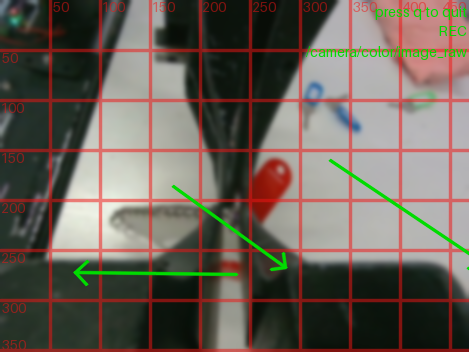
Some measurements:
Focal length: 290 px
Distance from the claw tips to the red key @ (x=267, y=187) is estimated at 4 centimeters.
